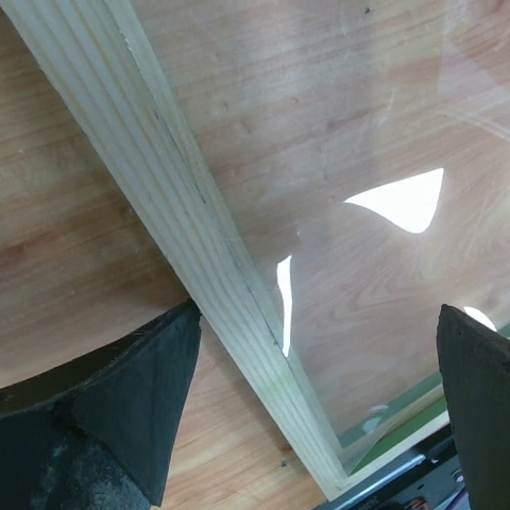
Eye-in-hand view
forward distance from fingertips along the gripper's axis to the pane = 6.0cm
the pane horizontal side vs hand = right
